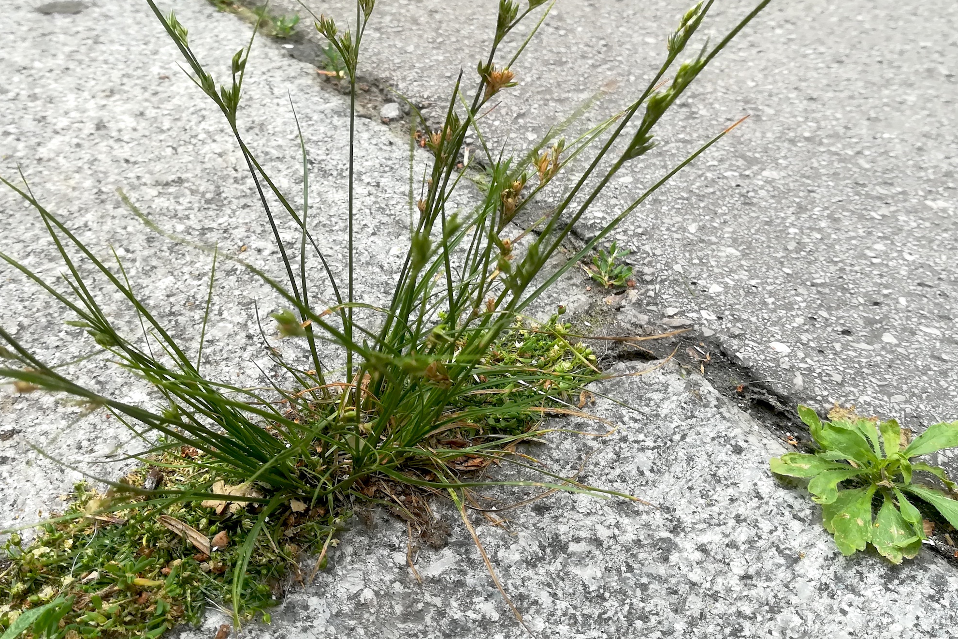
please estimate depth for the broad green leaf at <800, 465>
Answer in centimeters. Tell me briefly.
Maybe 31.4 cm.

